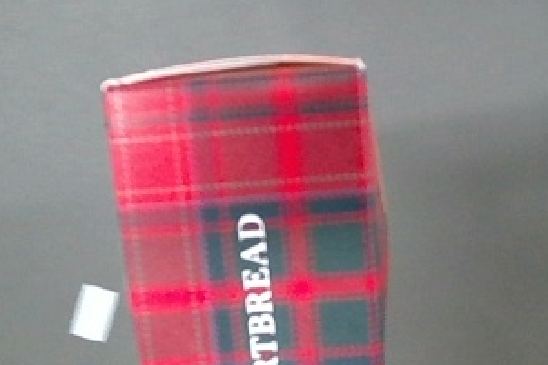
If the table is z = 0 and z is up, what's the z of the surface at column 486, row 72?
0.0 inches
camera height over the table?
17.8 inches
